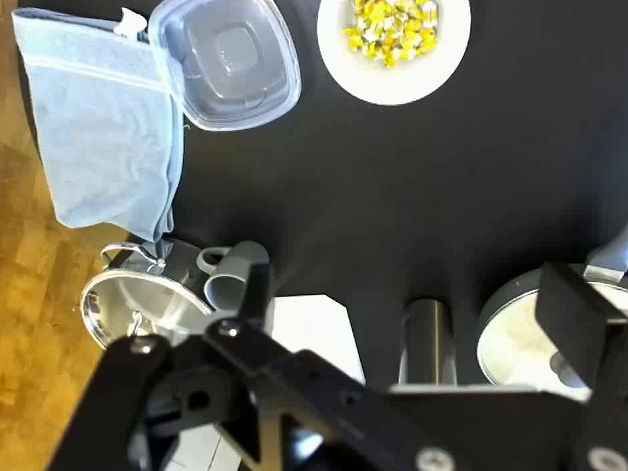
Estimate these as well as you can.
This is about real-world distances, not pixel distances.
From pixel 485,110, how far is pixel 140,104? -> 470 mm.
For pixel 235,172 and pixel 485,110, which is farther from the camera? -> Pixel 235,172.
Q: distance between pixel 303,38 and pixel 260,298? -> 552 mm.
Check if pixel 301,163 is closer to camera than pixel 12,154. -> Yes.
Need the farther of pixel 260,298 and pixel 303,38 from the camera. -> Pixel 303,38.
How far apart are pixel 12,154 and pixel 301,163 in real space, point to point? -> 1485 mm.
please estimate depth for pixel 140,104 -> 693 mm.
